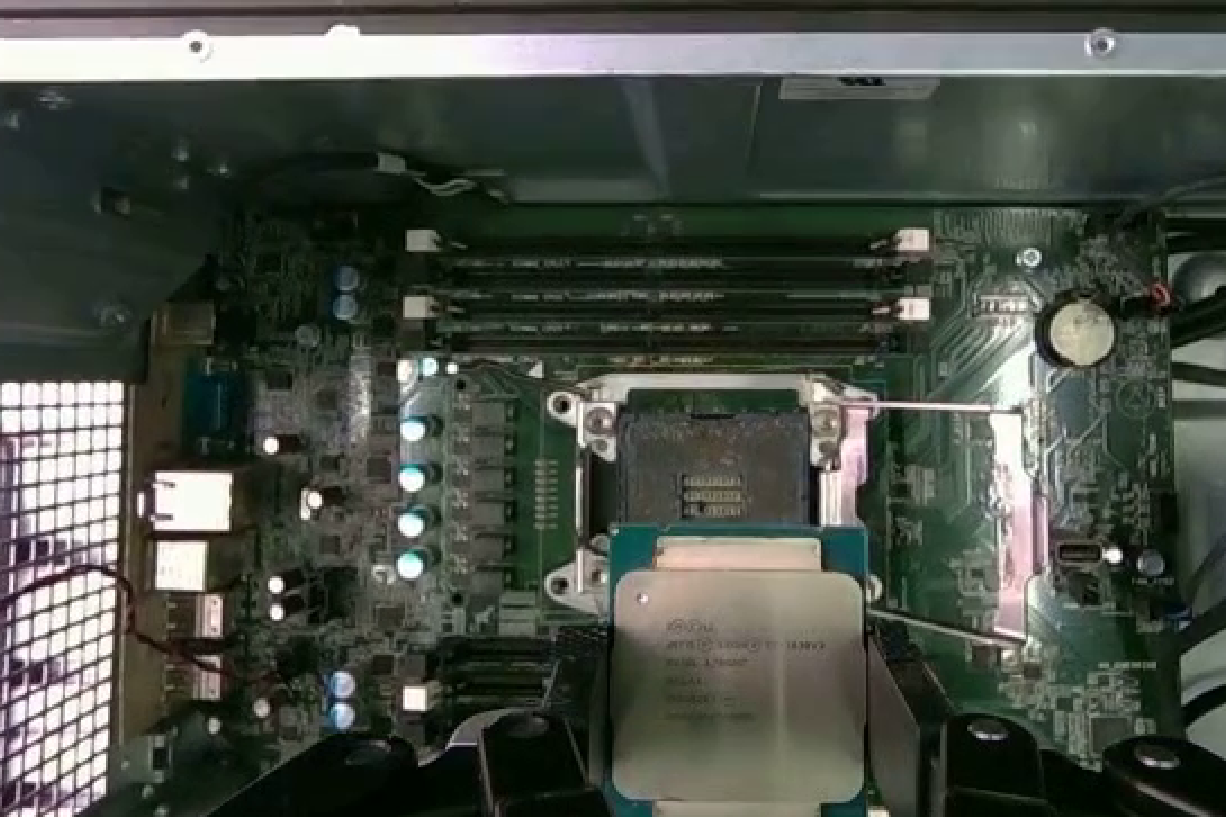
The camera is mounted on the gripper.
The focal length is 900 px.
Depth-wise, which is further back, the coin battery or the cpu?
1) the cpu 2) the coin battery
2)
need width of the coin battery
2.4 centimeters
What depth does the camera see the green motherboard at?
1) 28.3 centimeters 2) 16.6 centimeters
1)
